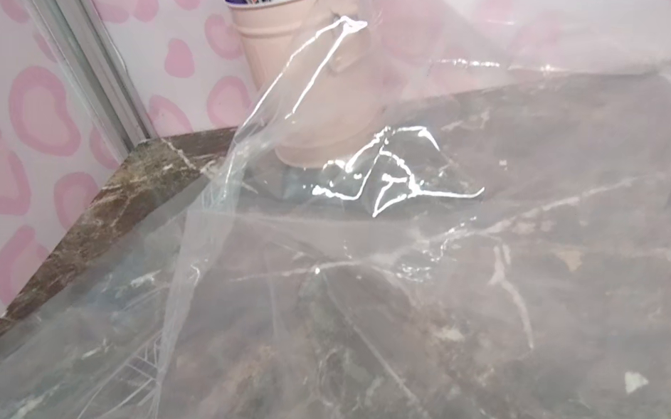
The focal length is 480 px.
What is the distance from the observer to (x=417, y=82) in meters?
0.459

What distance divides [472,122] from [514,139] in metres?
0.045

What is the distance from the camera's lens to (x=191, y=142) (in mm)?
479

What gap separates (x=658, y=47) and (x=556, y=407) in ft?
1.200

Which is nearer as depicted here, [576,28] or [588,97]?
[588,97]

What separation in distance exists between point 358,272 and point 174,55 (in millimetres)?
322

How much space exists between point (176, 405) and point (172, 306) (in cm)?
7.0

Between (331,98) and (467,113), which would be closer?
(331,98)

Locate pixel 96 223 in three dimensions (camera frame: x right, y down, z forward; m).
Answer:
(-0.186, 0.013, 0.403)

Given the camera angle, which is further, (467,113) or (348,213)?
(467,113)

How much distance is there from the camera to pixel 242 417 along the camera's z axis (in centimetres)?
22.6

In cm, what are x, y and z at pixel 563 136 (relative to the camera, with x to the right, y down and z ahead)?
(16.8, -5.0, 33.9)

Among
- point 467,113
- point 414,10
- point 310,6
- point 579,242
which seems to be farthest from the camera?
point 414,10

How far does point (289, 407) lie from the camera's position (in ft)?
0.735

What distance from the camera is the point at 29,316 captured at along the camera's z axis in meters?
0.330

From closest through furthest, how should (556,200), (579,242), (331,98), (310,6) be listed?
(579,242) → (556,200) → (310,6) → (331,98)

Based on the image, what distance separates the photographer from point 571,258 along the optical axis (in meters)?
0.249

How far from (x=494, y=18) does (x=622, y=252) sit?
10.11 inches

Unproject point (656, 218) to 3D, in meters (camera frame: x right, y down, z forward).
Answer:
(0.184, 0.004, 0.254)

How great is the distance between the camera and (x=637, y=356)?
19.5 cm

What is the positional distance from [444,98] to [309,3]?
6.21 inches

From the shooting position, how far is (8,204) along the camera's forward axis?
16.24 inches

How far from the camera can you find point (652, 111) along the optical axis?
338 millimetres
